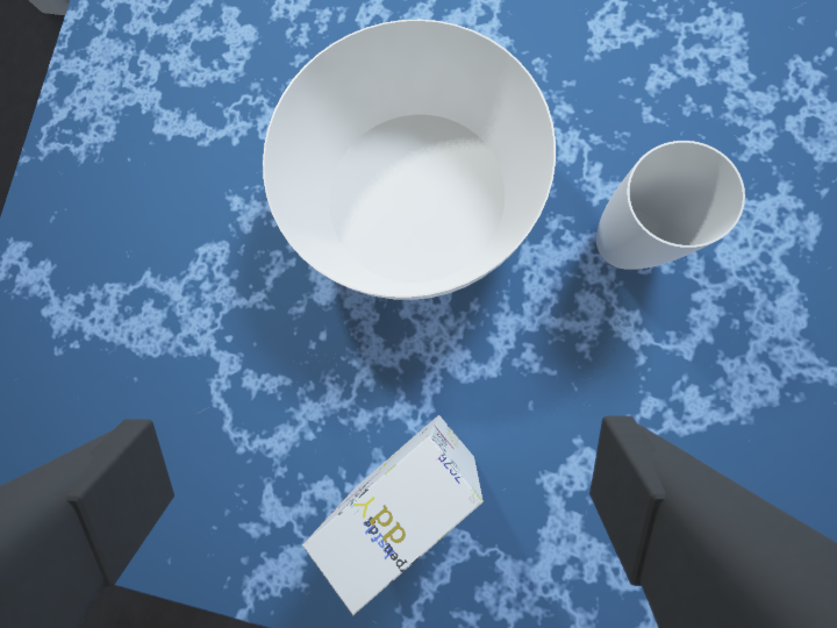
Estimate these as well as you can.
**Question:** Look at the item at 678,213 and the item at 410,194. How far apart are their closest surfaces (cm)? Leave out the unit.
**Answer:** 4.2

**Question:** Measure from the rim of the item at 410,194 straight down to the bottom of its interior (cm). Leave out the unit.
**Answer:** 7.3

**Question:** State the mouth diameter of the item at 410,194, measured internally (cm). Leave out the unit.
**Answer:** 19.2

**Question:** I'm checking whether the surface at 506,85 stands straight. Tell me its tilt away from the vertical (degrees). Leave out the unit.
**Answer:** 12

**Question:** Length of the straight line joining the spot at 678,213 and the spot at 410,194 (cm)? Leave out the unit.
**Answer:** 20.1

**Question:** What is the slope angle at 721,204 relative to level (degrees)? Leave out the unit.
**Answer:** 89

